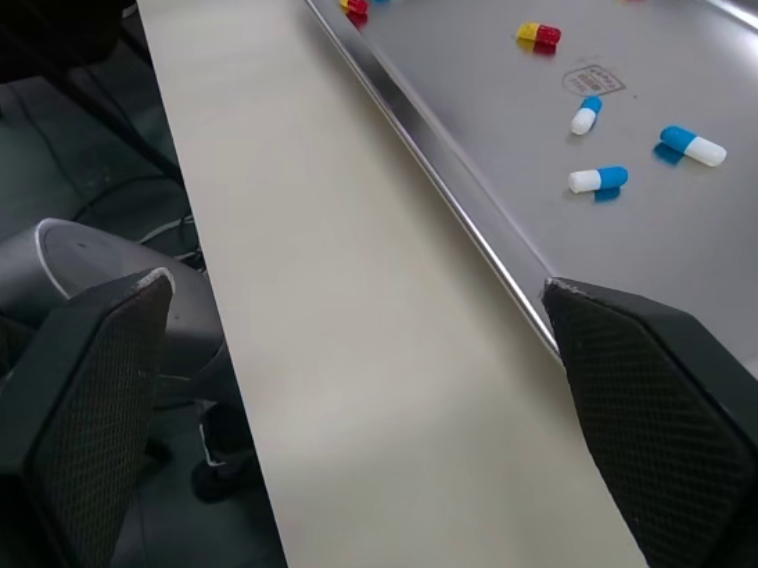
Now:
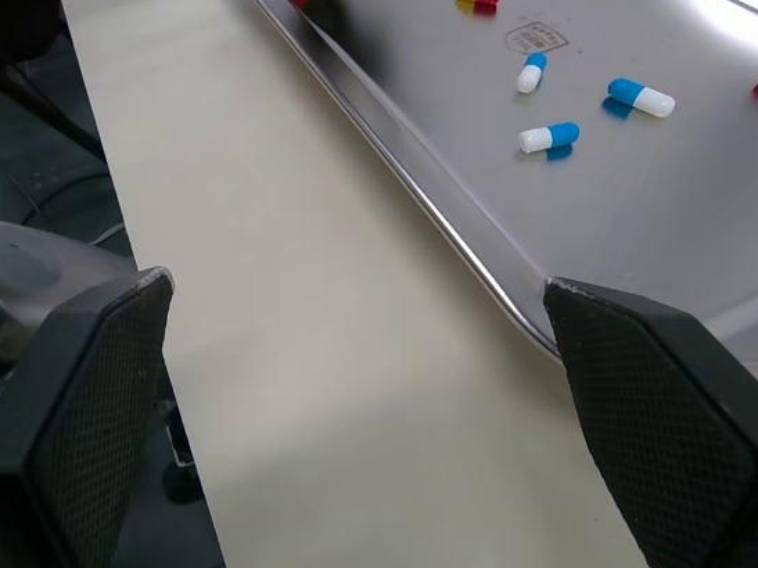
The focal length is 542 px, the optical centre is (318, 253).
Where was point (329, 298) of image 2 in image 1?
[386, 319]
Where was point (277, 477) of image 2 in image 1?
[335, 478]
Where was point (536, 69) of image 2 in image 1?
[591, 113]
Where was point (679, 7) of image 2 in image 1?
[740, 56]
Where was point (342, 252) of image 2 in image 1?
[400, 277]
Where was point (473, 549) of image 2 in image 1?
[511, 558]
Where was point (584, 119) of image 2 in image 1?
[634, 164]
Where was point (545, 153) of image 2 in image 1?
[593, 194]
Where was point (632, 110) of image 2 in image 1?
[683, 157]
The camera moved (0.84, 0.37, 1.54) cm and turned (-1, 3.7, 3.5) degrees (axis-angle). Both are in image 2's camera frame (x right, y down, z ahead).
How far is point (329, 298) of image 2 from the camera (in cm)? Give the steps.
In image 1: (386, 319)
Lens distortion: small
Without the rotation = (386, 319) rotated by (1, -3.7, -3.5) degrees = (354, 306)
Shift in x = 354 − 329 = 25 px
Pixels from centre = 354 − 318 = 36 px
Depth = (focal length × move right − pixels from centre × move ahead) ÷ shift = (542 × 0.84 − 36 × 1.54) ÷ 25 = (455.28 − 55.44) ÷ 25 = 399.84 ÷ 25 = 16.0 cm
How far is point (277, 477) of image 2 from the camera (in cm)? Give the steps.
In image 1: (335, 478)
Lens distortion: small
Without the rotation = (335, 478) rotated by (1, -3.7, -3.5) degrees = (313, 466)
Shift in x = 313 − 277 = 36 px
Pixels from centre = 313 − 318 = -5 px
Depth = (focal length × move right − pixels from centre × move ahead) ÷ shift = (542 × 0.84 − (-5) × 1.54) ÷ 36 = (455.28 − (-7.7)) ÷ 36 = 462.98 ÷ 36 = 12.9 cm
